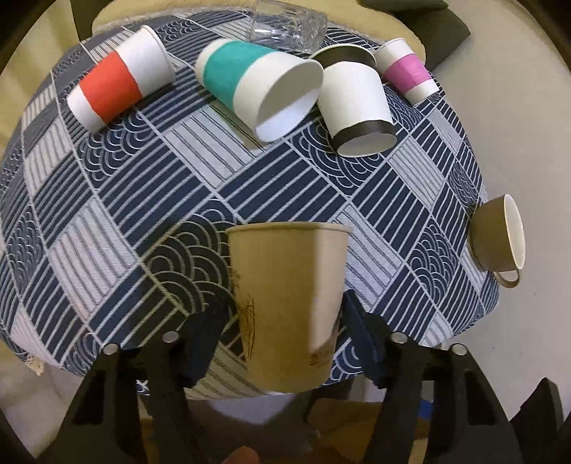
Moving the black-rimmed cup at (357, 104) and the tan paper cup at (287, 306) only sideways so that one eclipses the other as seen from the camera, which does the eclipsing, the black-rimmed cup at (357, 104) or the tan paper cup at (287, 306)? the tan paper cup
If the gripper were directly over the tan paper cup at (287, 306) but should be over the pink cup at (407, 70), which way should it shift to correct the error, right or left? right
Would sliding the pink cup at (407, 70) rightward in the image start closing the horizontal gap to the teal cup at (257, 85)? no
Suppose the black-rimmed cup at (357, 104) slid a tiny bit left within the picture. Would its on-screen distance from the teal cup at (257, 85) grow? no
